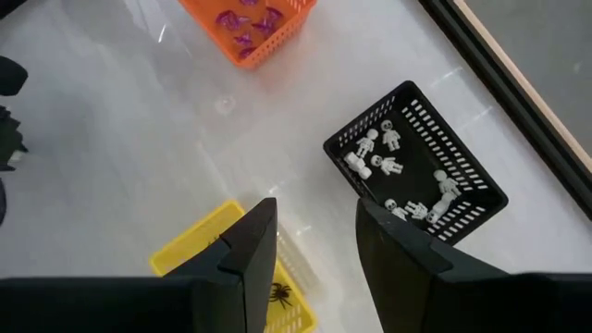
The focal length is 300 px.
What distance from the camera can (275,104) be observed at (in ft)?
1.208

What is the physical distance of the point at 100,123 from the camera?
38.6 cm

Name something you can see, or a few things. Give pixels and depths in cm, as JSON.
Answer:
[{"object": "black basket", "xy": [417, 166], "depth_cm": 34.4}]

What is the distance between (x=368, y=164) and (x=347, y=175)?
0.187 ft

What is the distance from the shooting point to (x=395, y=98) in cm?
31.8

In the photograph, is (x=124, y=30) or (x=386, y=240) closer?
(x=386, y=240)

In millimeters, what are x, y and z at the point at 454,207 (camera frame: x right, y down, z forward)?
(178, 46, 333)

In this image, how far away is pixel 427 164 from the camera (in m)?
0.343

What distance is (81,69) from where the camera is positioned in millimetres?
393

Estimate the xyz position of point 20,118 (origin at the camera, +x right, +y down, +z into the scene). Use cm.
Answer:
(-36.3, -6.2, 39.7)

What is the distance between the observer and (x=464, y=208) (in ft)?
1.054

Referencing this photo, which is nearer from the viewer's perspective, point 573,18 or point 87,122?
point 87,122

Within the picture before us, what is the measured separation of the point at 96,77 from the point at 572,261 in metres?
0.612

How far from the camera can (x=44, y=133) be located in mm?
392

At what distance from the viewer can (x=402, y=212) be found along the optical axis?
0.336 meters

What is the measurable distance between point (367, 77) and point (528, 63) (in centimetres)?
120.1

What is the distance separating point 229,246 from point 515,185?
0.381 meters
